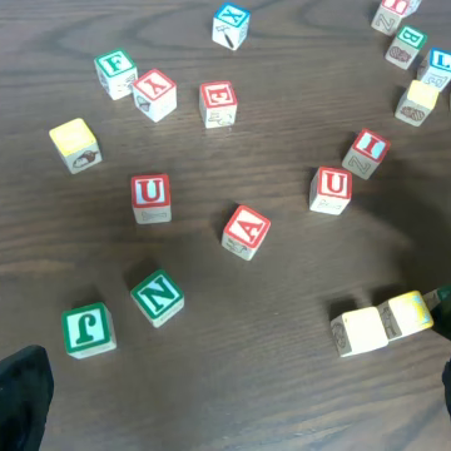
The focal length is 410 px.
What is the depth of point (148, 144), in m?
0.39
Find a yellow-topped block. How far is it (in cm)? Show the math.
Position in the image: (73, 137)
Opposite edges: (55, 144), (88, 129)
Apparent size = sqrt((88 - 55)^2 + (144 - 129)^2) = 36 px
Real size ≈ 3.0 cm
Depth = focal length * real size / apparent size = 410 * 3.0 / 36 = 34.2 cm
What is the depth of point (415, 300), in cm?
32.4
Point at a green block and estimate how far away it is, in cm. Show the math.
Position in the image: (157, 295)
Opposite edges: (145, 281), (172, 315)
Apparent size = sqrt((172 - 145)^2 + (315 - 281)^2) = 43 px
Real size ≈ 3.3 cm
Depth = focal length * real size / apparent size = 410 * 3.3 / 43 = 31.5 cm
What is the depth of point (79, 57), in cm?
42.1
